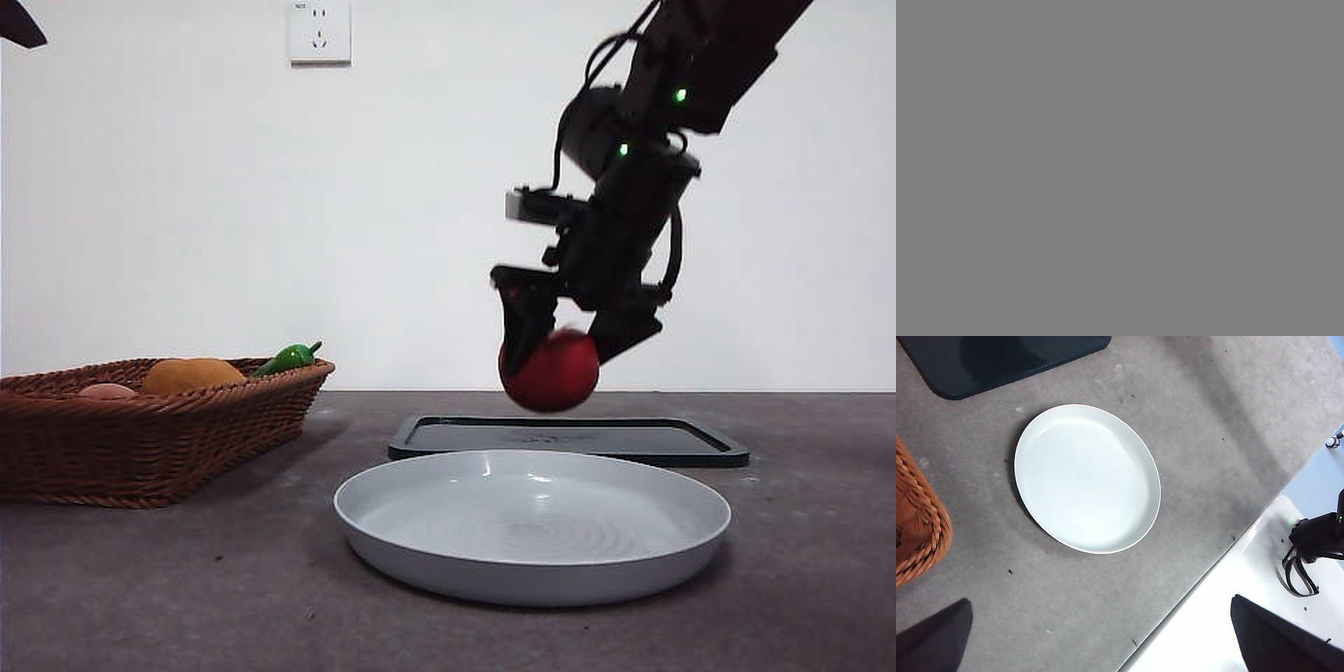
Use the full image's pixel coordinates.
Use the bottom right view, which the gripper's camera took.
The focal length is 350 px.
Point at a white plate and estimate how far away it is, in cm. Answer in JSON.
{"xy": [1087, 478], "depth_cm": 42.2}
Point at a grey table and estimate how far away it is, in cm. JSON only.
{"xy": [1213, 467], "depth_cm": 52.8}
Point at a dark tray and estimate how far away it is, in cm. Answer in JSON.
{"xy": [1004, 359], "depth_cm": 41.4}
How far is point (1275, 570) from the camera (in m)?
0.524
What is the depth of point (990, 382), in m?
0.398
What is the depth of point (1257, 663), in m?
0.104
